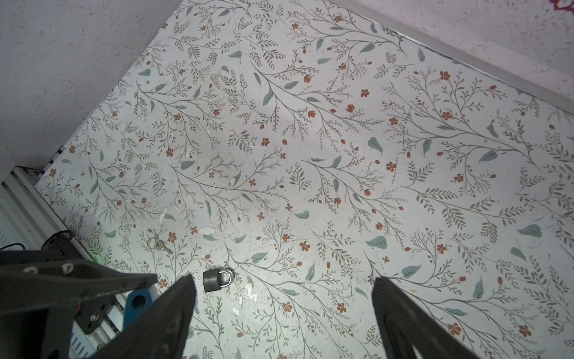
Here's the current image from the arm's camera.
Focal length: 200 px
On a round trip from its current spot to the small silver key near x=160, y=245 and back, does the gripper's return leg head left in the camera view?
No
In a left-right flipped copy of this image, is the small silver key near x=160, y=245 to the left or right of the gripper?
Right
